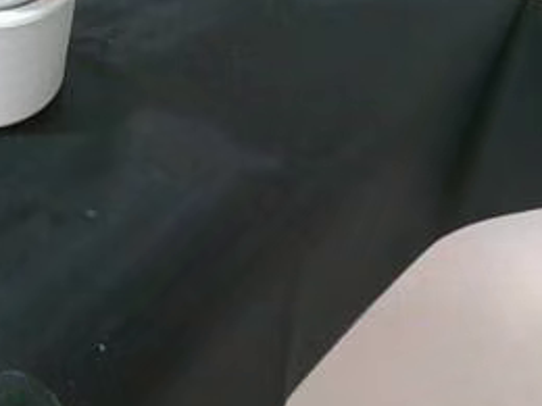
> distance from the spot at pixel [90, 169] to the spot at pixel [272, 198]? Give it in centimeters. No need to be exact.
6 cm
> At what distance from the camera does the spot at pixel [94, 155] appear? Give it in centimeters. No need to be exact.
28 cm
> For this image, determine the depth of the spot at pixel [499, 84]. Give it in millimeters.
393 mm
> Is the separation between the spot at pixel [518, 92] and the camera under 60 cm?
Yes
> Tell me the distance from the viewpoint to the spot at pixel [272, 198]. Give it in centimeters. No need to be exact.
29 cm
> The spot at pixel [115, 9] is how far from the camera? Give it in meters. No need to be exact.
0.33 m
